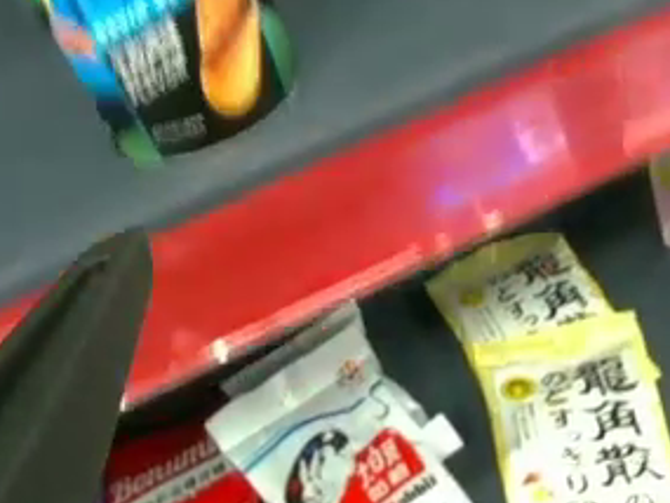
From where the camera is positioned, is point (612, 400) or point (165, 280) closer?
point (165, 280)

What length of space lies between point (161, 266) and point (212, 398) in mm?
487

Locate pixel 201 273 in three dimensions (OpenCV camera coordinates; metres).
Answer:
(-0.039, 0.007, 0.229)

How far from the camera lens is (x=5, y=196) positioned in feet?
0.85

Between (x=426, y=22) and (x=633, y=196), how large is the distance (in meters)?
0.53

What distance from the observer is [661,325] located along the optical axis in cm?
62.4

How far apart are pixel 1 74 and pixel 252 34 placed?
154 mm

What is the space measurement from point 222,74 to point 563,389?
1.454 ft

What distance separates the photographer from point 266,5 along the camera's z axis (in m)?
0.23

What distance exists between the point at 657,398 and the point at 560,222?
220mm

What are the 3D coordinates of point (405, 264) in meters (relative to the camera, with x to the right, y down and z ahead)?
(0.022, 0.005, 0.238)

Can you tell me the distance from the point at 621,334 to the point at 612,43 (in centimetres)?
42.2

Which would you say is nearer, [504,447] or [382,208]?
[382,208]

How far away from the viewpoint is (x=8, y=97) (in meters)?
0.31

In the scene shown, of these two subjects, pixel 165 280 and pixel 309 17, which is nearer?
pixel 165 280

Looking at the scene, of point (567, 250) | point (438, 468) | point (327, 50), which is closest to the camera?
point (327, 50)

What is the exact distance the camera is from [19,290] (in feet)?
0.74

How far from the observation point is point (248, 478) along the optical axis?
0.58 m

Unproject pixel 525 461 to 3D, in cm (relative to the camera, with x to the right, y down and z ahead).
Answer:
(14.0, 15.5, 54.9)

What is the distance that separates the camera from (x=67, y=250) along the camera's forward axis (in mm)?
229

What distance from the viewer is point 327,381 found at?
61.7cm

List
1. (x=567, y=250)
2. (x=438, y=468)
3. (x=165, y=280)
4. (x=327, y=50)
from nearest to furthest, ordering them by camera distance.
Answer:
(x=165, y=280), (x=327, y=50), (x=438, y=468), (x=567, y=250)

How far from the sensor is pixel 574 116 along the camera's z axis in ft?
0.77
